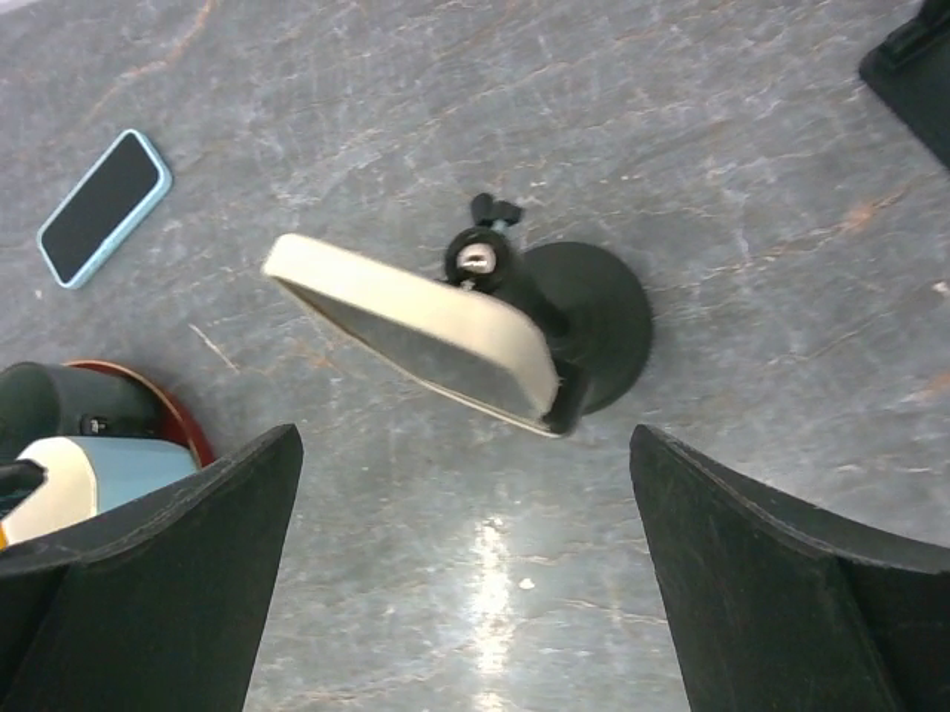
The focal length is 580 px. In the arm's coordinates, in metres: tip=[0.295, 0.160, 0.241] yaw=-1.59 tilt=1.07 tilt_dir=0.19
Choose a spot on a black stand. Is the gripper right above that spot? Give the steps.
Black stand: pixel (909, 70)
Where the gripper would land: (600, 447)
Offset right in the picture ≈ 0.182 m
Offset up in the picture ≈ 0.204 m
Picture right, in the arm's axes = (cos(yaw), sin(yaw)) = (cos(-1.59), sin(-1.59)) = (-0.019, -1.000)
Picture up, in the arm's axes = (-sin(yaw), cos(yaw)) = (1.000, -0.019)
Move = offset right × picture right + offset up × picture up = 0.182 × (-0.019, -1.000) + 0.204 × (1.000, -0.019) = (0.201, -0.186) m
Goal = tip + move = (0.295, 0.160) + (0.201, -0.186) = (0.496, -0.026) m
Distance to move = √(0.201² + (-0.186)²) = 0.274 m
Lined up (within 0.02 m)? 0.274 ≥ 0.02, so no
